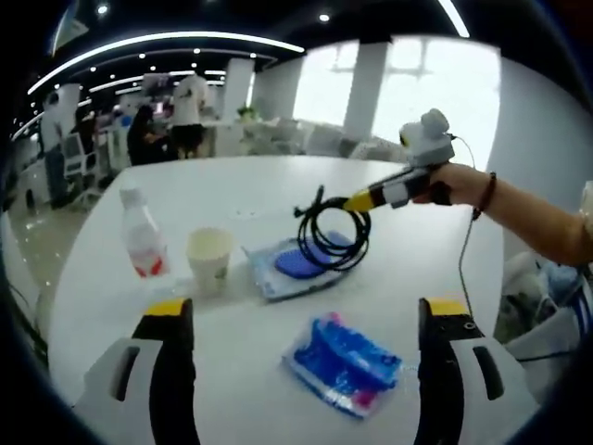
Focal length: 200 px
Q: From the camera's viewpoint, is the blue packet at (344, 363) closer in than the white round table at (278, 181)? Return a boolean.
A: True
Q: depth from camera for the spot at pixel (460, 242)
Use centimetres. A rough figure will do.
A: 54 cm
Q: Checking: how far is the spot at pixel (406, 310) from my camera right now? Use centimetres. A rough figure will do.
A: 28 cm
